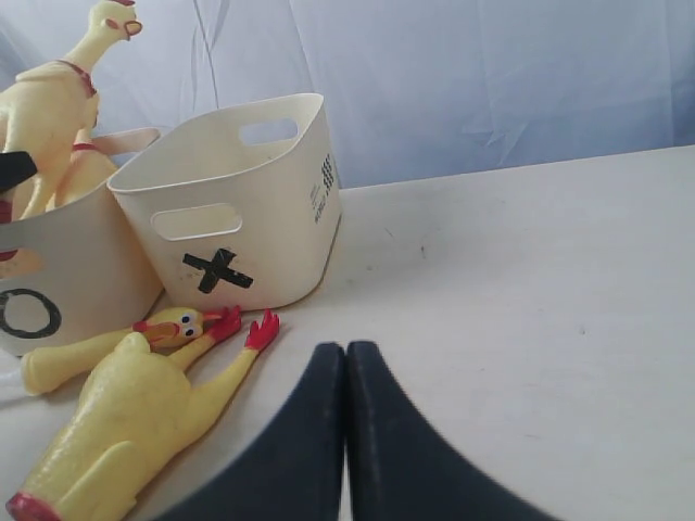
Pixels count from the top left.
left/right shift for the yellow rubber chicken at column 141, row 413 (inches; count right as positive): -5
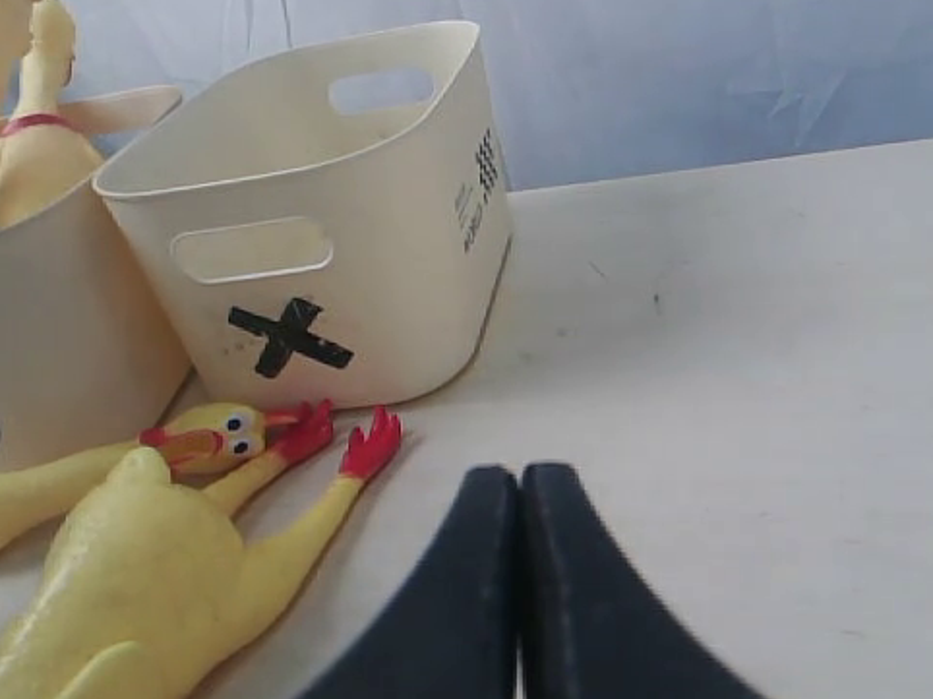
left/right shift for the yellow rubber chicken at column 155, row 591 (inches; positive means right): -5
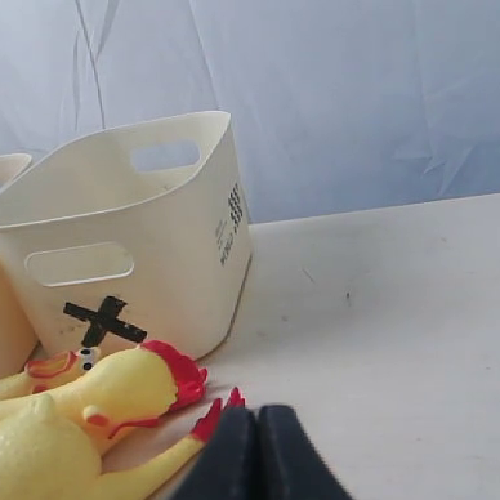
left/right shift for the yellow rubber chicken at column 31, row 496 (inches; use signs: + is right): -5
